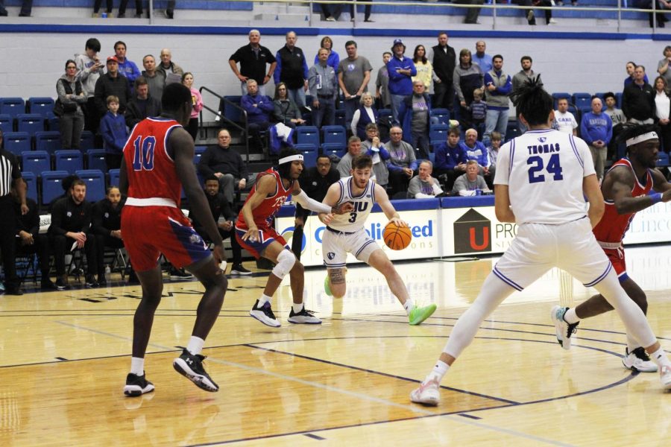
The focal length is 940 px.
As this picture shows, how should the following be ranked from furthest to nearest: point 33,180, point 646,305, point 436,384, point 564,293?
point 33,180 > point 564,293 > point 646,305 > point 436,384

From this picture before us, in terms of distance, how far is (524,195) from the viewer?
5922mm

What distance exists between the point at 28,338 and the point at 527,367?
499 cm

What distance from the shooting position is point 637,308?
6172 mm

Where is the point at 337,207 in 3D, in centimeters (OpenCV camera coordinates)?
(2, -17, 983)

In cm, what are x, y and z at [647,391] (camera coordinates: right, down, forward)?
(209, 113, 632)

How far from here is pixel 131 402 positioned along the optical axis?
6.35m

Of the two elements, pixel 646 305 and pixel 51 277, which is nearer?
pixel 646 305

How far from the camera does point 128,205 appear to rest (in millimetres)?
6488

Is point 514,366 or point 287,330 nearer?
point 514,366

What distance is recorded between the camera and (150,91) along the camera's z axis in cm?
1673

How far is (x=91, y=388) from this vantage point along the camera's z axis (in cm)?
685

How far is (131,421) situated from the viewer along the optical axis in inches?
229

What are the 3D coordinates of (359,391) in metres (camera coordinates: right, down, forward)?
(0.17, 1.17, 6.53)

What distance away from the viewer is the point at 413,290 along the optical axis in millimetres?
12406

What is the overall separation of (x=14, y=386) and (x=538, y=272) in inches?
154

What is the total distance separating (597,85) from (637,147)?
18625 mm

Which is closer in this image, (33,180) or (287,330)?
(287,330)

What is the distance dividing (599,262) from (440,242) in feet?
35.7

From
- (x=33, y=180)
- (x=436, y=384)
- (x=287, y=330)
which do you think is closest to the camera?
(x=436, y=384)

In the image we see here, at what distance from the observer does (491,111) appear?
19.9m

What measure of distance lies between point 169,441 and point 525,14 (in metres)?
21.0

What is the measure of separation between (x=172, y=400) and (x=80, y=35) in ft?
46.1
